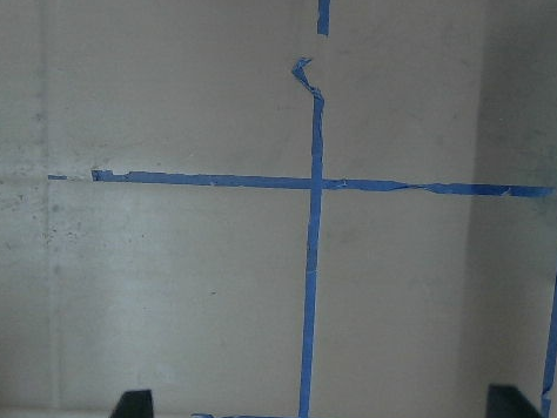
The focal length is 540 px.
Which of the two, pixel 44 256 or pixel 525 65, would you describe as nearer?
pixel 525 65

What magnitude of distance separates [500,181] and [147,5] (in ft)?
1.183

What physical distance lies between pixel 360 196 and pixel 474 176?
0.107 meters

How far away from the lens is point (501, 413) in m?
0.136

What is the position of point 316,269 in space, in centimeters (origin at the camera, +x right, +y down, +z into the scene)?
(3.7, 5.8, 52.1)

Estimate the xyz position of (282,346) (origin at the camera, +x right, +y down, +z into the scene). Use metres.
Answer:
(0.004, 0.135, 0.534)

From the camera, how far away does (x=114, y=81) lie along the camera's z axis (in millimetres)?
495

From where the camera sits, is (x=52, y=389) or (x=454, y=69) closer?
(x=454, y=69)

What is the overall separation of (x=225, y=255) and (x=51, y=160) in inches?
7.29

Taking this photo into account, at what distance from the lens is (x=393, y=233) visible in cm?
51.4

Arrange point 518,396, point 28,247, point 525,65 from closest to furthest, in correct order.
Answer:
point 518,396 < point 525,65 < point 28,247

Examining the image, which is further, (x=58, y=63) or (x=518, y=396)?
(x=58, y=63)

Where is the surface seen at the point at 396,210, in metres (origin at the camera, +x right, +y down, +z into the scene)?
(0.111, 0.002, 0.511)

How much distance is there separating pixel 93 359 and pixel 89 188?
0.171 metres

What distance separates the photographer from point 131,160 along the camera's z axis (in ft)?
1.663

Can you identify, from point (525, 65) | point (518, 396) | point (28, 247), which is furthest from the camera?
point (28, 247)

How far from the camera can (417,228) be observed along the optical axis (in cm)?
51.3

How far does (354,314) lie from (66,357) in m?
0.286

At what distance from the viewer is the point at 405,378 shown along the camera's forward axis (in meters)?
0.537

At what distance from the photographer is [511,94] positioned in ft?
1.615

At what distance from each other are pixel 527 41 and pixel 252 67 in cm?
24.9

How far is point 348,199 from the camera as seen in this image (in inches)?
20.07

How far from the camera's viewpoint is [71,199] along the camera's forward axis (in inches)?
20.22
